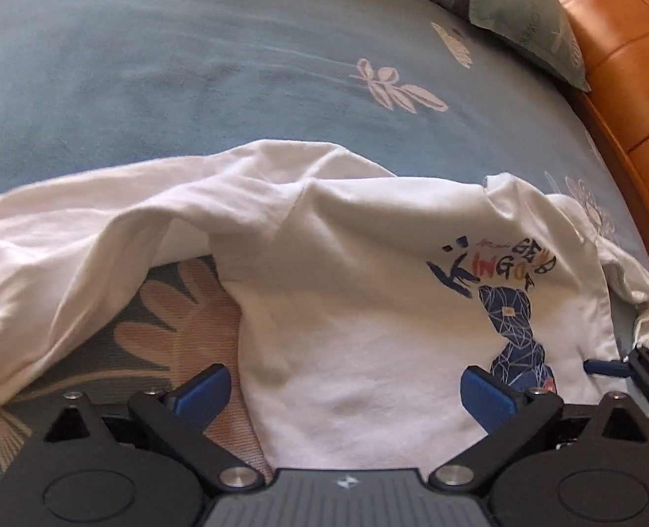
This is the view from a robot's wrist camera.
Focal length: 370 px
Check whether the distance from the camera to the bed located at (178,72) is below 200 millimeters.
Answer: no
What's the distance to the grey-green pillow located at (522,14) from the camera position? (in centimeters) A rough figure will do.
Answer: 59 centimeters
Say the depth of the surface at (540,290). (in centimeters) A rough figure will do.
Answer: 29 centimeters
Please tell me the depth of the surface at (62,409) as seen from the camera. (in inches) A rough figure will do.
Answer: 3 inches
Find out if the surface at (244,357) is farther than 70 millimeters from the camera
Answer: yes
